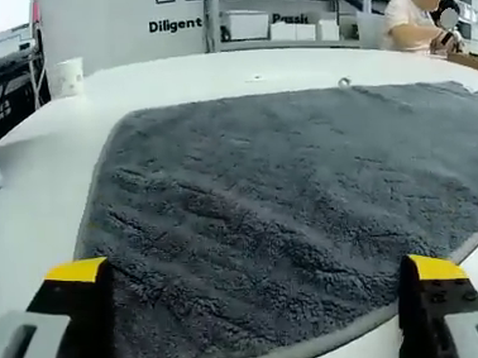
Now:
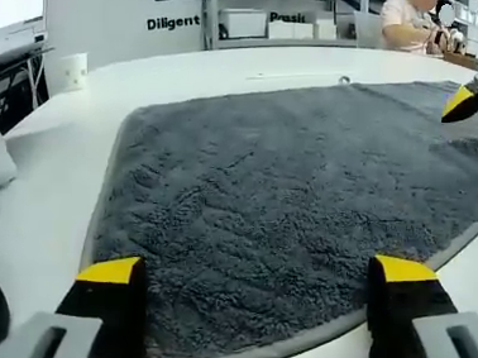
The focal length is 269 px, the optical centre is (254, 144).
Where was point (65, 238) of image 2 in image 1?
[52, 244]
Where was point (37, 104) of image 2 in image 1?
[37, 107]
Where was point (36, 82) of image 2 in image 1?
[38, 85]
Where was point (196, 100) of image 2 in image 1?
[190, 104]
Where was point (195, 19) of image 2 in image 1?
[197, 21]
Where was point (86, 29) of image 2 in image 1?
[88, 32]
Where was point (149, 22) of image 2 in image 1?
[151, 24]
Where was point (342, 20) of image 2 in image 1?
[344, 21]
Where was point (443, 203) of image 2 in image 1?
[440, 211]
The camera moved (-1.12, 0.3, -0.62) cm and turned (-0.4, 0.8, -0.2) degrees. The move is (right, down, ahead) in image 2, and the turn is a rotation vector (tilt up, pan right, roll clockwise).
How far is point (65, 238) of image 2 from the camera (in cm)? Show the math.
Same point in image 1: (52, 244)
Lens distortion: too large to triangulate
Depth ≈ 12.9 cm
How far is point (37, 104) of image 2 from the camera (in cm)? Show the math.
Same point in image 1: (37, 107)
Lens distortion: too large to triangulate
Depth ≈ 185.5 cm
